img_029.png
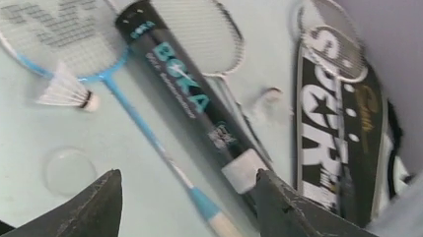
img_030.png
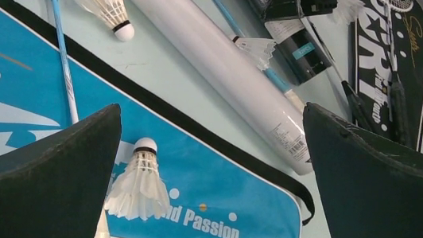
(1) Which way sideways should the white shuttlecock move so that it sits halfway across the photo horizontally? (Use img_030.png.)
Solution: right
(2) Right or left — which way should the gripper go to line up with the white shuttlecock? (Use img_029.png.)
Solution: left
